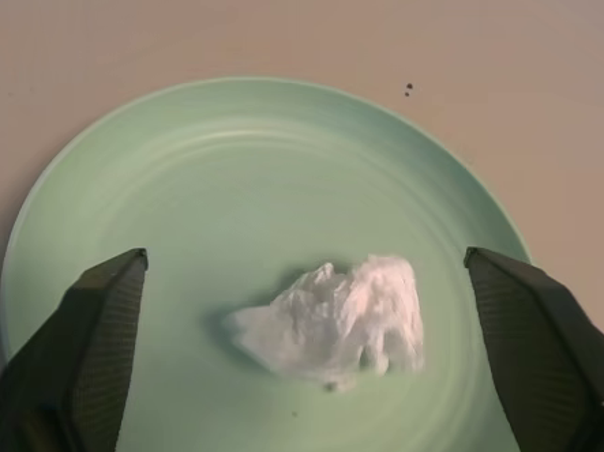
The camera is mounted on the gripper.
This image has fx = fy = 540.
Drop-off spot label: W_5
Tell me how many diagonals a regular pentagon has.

A regular pentagon has five diagonals.

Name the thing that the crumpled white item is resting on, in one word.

Plate

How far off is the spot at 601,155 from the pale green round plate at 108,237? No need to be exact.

28 cm

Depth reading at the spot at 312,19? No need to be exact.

32 cm

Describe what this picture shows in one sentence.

A crumpled white tissue lies on a pale green round plate on a light-coloured surface, with two dark gripper fingers at the sides.

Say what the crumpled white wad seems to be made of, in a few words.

Thin tissue paper

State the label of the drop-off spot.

W_5

